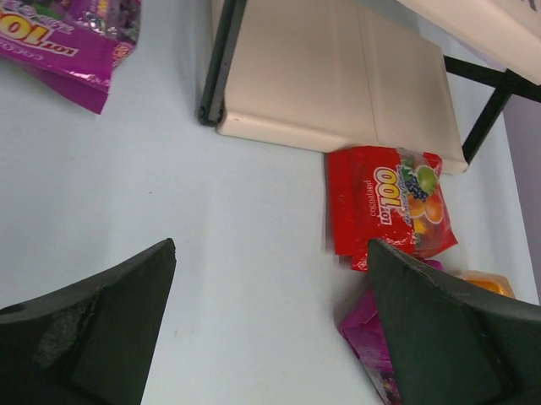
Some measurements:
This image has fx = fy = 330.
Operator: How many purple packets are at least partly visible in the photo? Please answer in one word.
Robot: Two
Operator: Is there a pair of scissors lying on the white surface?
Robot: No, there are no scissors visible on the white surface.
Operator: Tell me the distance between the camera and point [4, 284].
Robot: 0.225 m
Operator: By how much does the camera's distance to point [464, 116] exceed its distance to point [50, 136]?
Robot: 0.397 m
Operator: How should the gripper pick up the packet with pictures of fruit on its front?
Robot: It should grasp the packet gently, without squeezing it hard, so that the flexible packaging does not tear.
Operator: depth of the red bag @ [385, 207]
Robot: 0.384 m
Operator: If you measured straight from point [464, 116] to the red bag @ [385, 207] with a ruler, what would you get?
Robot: 0.410 m
